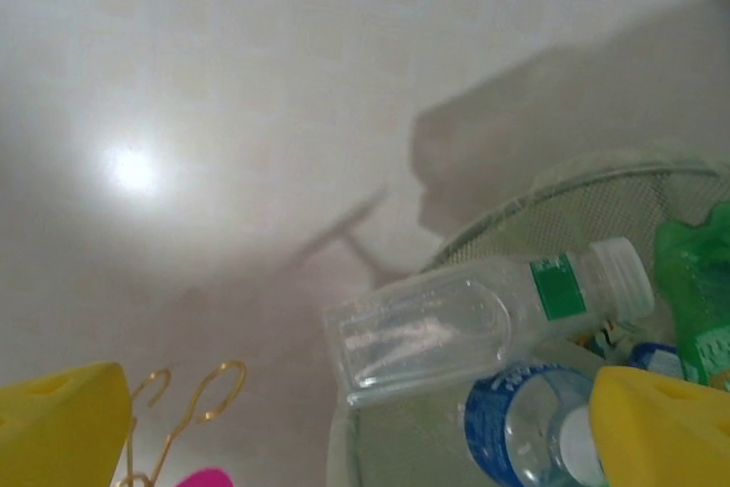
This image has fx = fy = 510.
What left-right shift would put the TCP in line with the green plastic bottle seen at column 712, row 263? Measure in centimetres. Positive means right.

+16.3

If the gripper moves 9 cm in the direction it points, is it still short of the green plastic bottle seen at column 712, row 263, or not?

yes

